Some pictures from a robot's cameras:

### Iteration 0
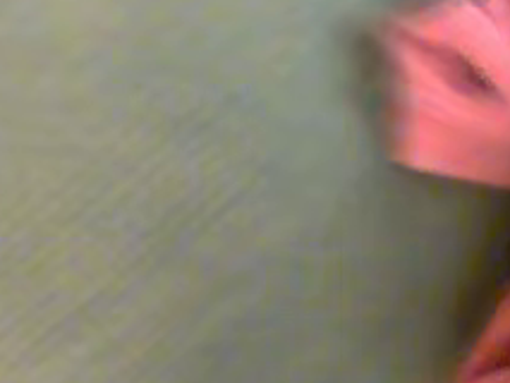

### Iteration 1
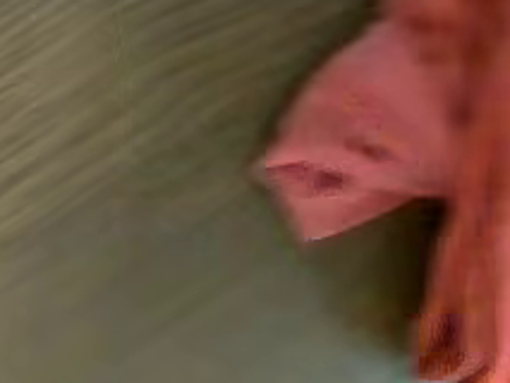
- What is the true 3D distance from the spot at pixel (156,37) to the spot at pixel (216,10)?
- 22 mm
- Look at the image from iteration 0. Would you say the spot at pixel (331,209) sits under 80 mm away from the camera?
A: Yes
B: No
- B
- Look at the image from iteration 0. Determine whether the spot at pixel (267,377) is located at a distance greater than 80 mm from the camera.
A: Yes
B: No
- A
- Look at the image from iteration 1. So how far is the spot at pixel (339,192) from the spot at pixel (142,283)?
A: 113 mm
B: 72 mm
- B
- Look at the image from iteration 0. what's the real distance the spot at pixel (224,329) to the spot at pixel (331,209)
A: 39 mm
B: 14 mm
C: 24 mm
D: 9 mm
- A
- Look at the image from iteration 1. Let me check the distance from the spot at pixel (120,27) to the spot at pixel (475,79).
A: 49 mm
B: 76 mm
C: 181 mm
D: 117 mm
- D
